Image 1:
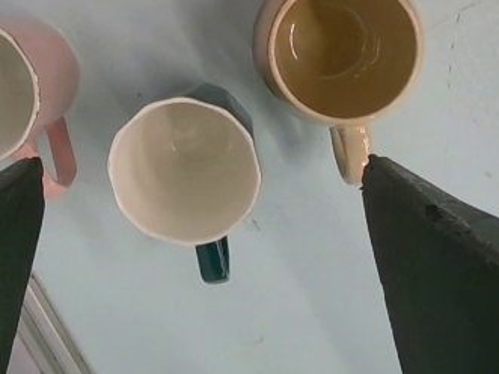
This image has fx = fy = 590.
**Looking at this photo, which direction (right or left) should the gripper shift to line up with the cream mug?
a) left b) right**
b) right

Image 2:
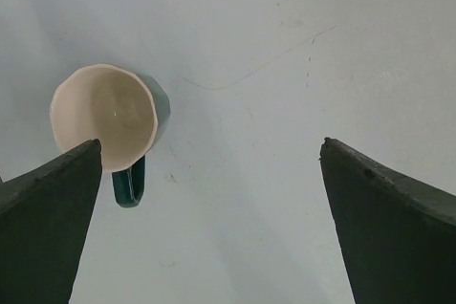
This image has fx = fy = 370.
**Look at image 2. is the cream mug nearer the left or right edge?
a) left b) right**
a) left

